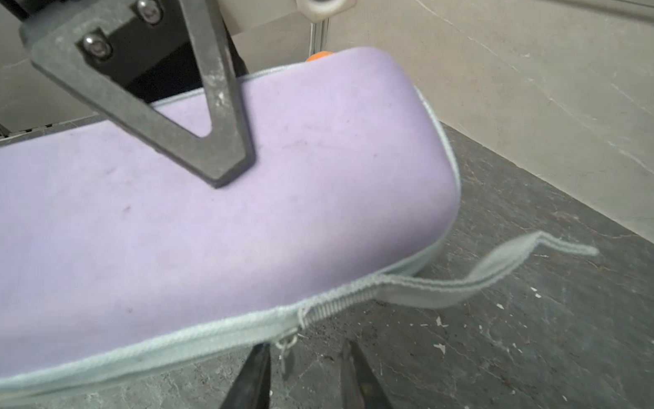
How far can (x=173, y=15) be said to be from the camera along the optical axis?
0.092m

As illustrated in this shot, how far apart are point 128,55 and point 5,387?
101 millimetres

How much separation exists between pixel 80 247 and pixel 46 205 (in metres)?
0.022

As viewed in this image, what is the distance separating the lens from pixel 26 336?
0.074m

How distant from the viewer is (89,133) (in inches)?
3.62

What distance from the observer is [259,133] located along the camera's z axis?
96 mm

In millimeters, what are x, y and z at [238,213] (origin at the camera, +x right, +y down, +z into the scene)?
(-28, 3, 85)

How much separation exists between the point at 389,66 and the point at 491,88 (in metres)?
0.489

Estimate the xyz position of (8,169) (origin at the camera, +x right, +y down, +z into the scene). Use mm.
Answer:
(-114, -12, 92)

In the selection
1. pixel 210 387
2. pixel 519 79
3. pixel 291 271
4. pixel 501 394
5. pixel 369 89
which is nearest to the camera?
pixel 291 271

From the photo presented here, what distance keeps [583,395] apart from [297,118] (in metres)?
0.352

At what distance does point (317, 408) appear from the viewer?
9.44 inches

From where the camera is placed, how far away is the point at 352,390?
0.084 meters

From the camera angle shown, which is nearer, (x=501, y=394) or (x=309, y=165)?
(x=309, y=165)

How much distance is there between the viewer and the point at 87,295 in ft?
0.247

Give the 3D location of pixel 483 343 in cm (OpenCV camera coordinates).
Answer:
(15.4, 12.8, 29.3)

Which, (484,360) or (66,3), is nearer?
(66,3)

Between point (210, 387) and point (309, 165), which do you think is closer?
point (309, 165)

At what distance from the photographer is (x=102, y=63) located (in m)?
0.090

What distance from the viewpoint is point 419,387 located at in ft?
0.854

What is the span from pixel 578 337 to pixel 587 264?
0.354ft

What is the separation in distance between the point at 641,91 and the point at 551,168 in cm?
13.3

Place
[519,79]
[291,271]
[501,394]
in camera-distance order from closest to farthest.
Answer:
[291,271]
[501,394]
[519,79]
